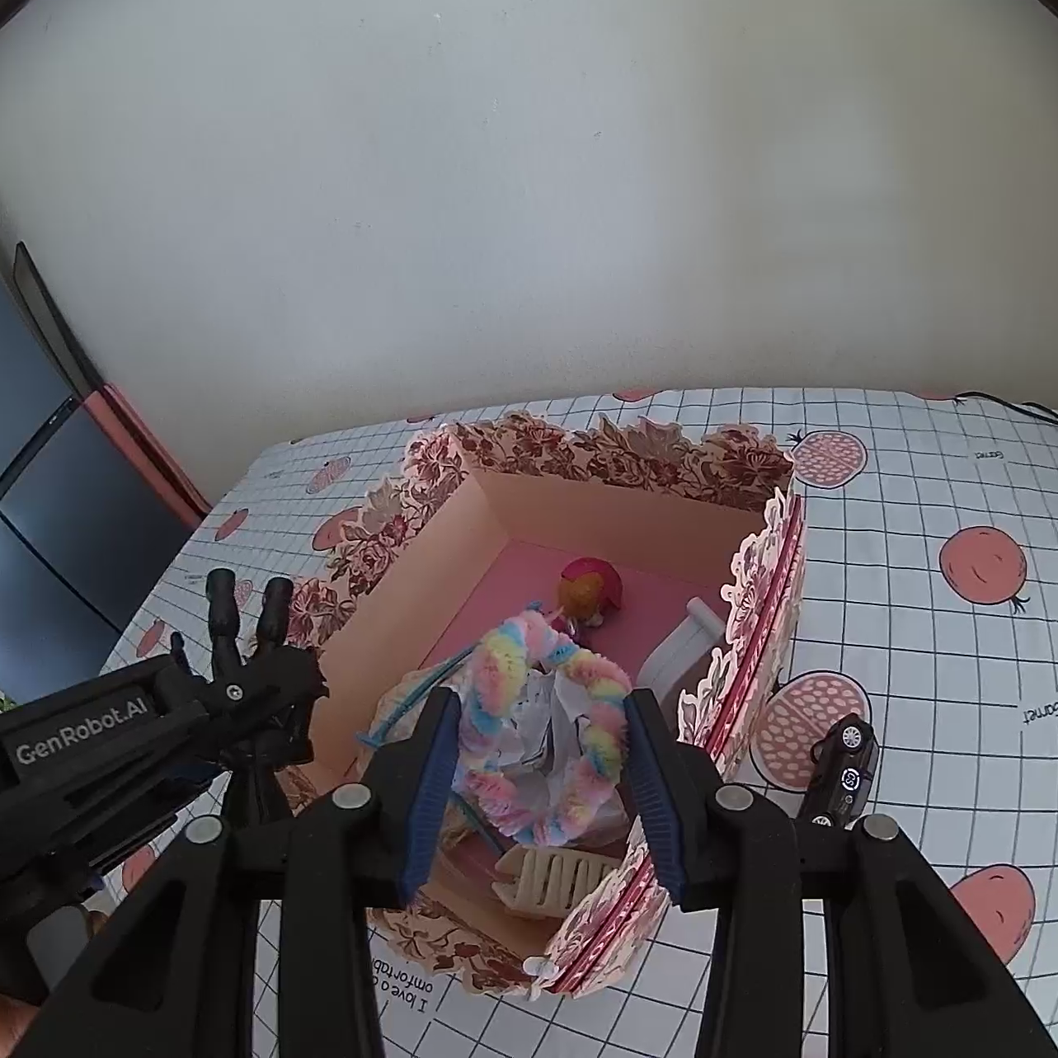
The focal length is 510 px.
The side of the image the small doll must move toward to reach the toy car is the right.
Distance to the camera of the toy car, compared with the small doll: closer.
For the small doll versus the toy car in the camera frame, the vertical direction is up.
